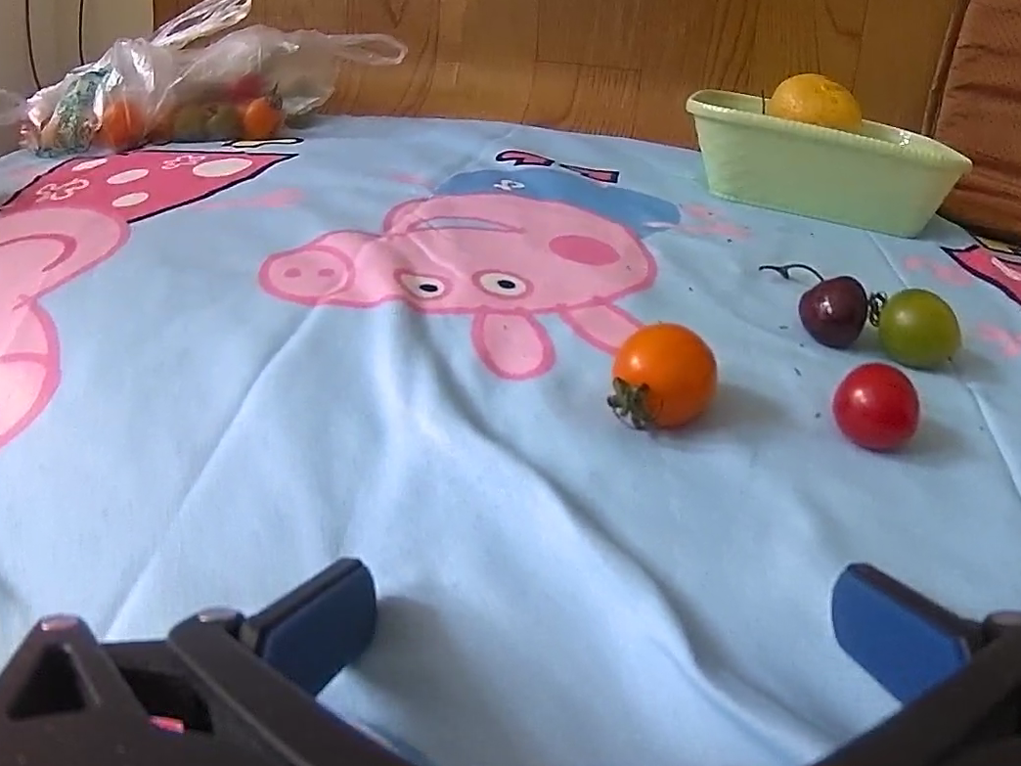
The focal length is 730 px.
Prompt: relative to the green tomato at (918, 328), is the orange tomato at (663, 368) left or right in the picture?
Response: left

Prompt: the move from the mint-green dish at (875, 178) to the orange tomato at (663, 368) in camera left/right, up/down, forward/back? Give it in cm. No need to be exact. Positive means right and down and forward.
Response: [-13, 12, -18]

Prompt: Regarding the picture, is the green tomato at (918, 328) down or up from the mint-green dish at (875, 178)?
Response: down

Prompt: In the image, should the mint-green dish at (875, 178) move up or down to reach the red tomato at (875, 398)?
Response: down

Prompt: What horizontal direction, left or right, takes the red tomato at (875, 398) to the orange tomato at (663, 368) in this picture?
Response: left

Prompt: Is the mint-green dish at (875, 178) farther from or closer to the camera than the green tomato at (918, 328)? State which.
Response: farther

